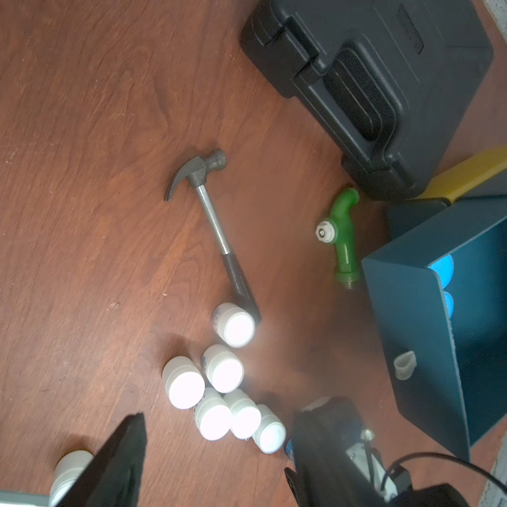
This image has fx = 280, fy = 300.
Straight-line range from the fingertips to the hammer located at (195, 170): 205 mm.
Measured from the fingertips, the black case located at (384, 66) is 306 mm away.
